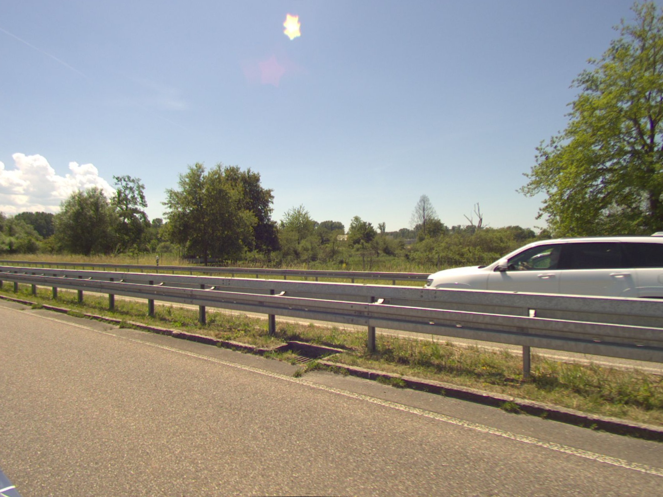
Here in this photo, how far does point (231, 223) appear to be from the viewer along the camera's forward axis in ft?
125

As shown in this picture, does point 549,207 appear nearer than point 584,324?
No

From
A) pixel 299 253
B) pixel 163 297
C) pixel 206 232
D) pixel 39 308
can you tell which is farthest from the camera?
pixel 299 253

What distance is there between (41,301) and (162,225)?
28803 mm

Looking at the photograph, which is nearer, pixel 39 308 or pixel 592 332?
pixel 592 332

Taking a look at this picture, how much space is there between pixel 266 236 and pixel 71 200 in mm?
30203

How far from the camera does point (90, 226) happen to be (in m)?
58.8

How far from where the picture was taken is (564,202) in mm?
22814

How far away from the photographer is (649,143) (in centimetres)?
2003

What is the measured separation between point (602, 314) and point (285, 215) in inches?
2660

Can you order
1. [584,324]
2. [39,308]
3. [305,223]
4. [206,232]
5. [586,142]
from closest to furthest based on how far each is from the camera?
[584,324], [39,308], [586,142], [206,232], [305,223]

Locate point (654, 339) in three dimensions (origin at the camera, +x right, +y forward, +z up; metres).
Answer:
(2.92, 3.99, -0.80)

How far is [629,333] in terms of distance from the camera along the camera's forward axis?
13.4 feet

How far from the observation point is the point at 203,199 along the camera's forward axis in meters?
36.7

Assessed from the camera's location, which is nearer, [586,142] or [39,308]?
[39,308]

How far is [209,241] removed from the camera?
38133mm

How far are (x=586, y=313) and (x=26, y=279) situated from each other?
16.3m

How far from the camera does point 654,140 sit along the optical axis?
844 inches

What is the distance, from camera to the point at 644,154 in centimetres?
2016

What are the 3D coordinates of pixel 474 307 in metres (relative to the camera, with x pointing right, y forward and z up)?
(1.82, 5.48, -0.74)

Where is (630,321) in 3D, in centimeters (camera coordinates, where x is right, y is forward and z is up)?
(313, 460, -75)

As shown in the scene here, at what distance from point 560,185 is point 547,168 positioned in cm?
204

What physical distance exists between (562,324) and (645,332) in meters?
0.64
